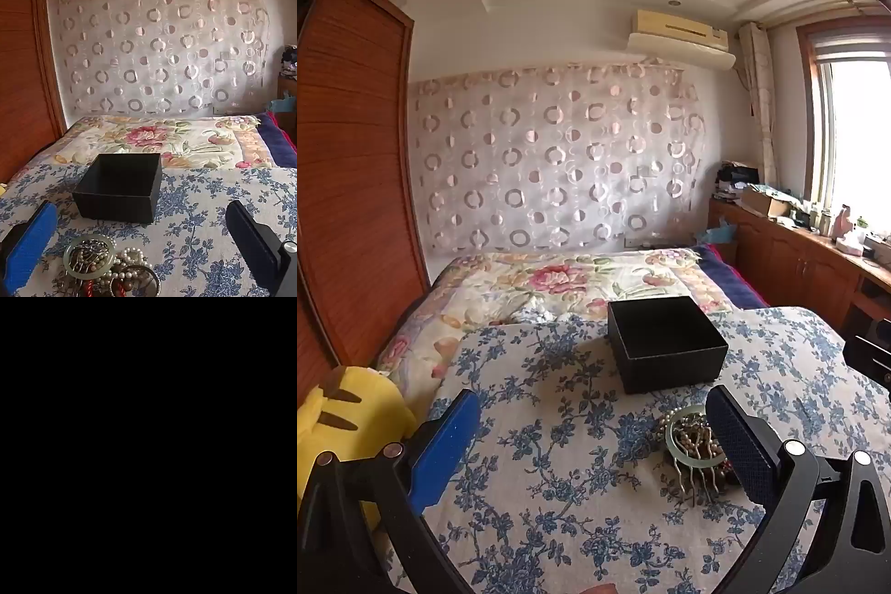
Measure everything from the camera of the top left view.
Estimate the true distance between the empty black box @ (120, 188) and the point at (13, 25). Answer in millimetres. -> 1220
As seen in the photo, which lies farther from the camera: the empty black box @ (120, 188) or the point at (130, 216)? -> empty black box @ (120, 188)
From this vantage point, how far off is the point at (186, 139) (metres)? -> 1.241
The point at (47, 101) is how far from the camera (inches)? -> 52.9
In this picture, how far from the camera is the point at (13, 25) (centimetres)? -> 89.4
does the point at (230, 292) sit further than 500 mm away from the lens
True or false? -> false
